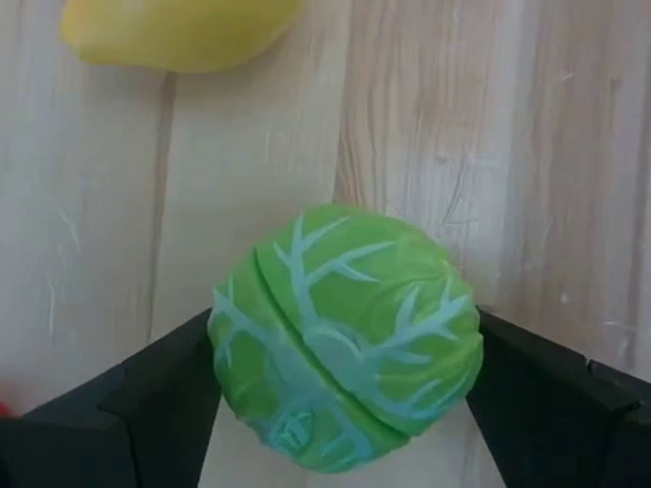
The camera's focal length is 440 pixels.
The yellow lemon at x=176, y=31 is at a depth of 8.7cm.
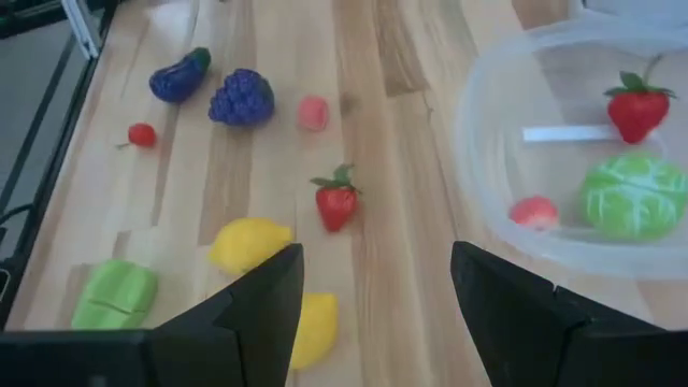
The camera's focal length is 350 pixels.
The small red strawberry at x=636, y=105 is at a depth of 22.6cm.
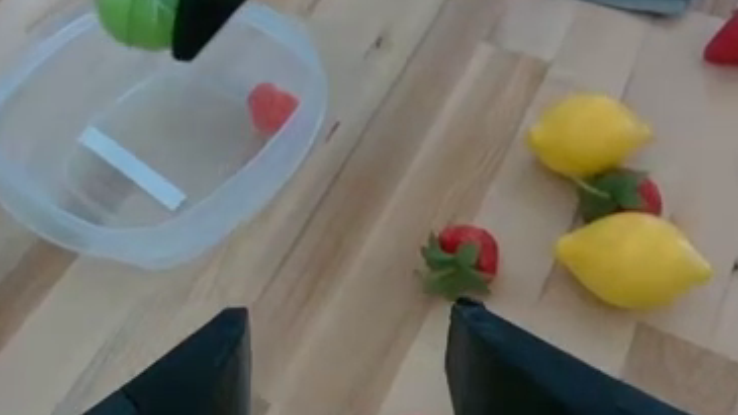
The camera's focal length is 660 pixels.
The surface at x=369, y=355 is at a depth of 30.8cm.
